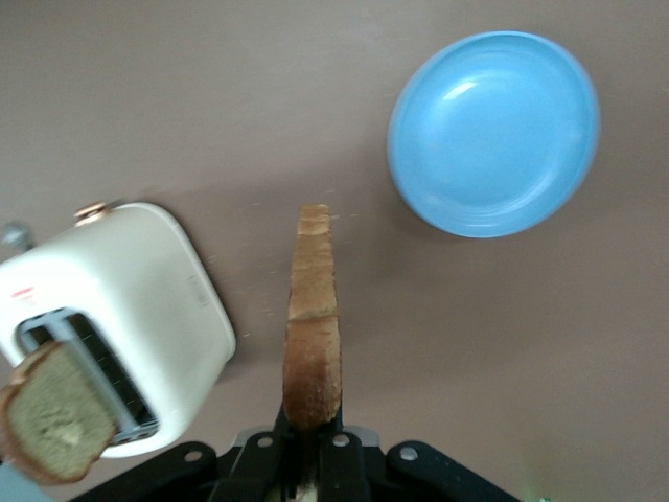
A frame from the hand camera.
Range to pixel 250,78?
41.5 cm from the camera.
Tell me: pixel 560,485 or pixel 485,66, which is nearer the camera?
Going with pixel 485,66.
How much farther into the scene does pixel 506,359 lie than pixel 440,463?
41.3 cm.
